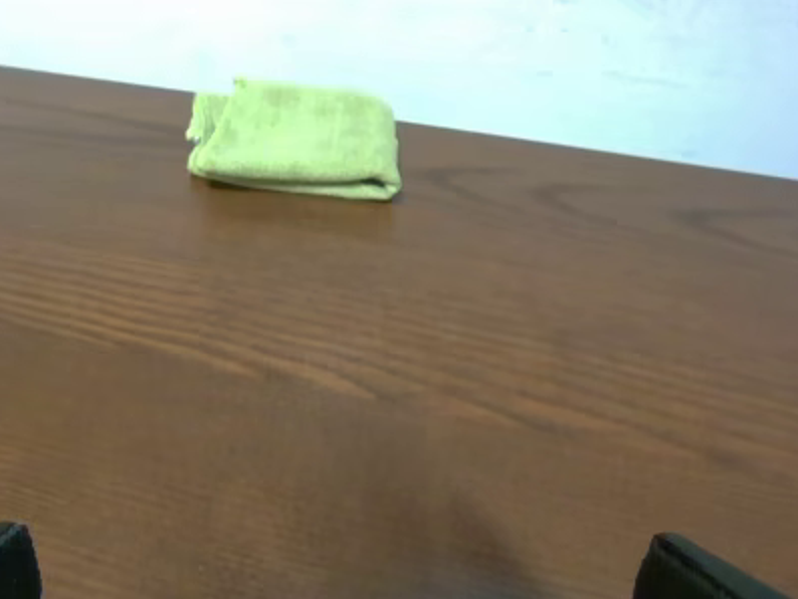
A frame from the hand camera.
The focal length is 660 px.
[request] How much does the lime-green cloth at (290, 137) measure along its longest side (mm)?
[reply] approx. 157 mm
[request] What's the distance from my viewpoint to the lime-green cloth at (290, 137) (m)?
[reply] approx. 0.473 m
